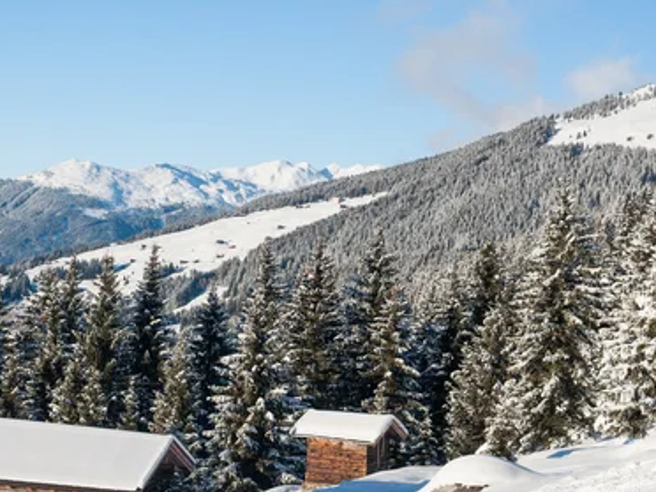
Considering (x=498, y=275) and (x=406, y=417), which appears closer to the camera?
(x=406, y=417)

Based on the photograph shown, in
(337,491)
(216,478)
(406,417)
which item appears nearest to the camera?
(337,491)

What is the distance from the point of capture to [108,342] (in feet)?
147

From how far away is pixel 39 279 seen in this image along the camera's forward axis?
5035cm

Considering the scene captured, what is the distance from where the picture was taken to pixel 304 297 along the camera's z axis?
44120mm

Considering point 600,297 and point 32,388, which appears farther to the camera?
point 32,388

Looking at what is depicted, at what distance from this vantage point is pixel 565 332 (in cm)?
3588

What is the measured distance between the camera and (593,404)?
36.4 metres

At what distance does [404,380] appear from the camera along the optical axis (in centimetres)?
4365

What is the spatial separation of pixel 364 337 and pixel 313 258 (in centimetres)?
576

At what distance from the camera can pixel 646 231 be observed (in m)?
43.5

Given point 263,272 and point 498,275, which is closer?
point 263,272

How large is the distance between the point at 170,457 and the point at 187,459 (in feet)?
3.16

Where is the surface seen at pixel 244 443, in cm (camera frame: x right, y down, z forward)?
(-406, 957, 3636)

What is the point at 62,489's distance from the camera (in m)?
20.9

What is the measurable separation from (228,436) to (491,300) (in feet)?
72.0

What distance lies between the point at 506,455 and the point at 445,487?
1334 centimetres

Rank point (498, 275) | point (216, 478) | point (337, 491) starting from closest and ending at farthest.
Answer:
point (337, 491) < point (216, 478) < point (498, 275)

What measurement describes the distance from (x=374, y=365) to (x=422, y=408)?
366 centimetres

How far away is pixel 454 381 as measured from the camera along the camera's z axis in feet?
162

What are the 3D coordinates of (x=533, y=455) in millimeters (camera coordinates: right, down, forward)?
(8986, 9185, 32889)

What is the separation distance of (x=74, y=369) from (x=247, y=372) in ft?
35.0

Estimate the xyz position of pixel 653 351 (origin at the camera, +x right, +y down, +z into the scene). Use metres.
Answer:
(10.60, 3.45, 24.46)
